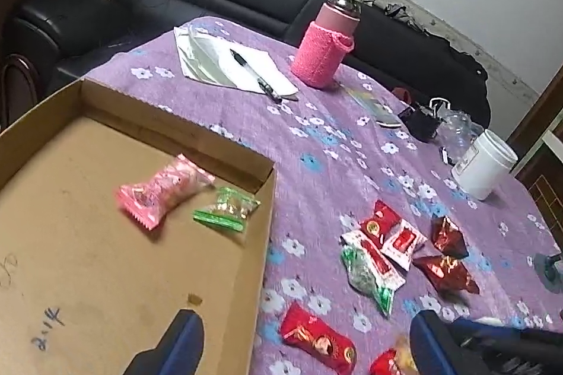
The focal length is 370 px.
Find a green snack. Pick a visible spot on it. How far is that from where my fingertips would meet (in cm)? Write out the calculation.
Where the fingertips would meet: at (307, 314), depth ≈ 13.1 cm
Green snack: at (362, 279), depth ≈ 31.1 cm
Forward = object depth − fingertip depth = 31.1 − 13.1 = 18.0 cm
Right of the fingertips ≈ 4.8 cm
Down from the fingertips ≈ 1.8 cm
Straight-line distance = √(forward² + right² + down²) = √(18.0² + 4.8² + 1.8²) = 18.7 cm
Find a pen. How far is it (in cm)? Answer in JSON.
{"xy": [267, 89], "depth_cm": 51.3}
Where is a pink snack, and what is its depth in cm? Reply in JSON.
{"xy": [148, 202], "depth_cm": 24.0}
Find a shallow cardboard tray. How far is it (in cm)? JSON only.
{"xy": [26, 252], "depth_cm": 18.2}
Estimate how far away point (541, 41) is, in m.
1.532
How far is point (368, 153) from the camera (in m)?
0.527
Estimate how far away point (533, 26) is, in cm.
149.0
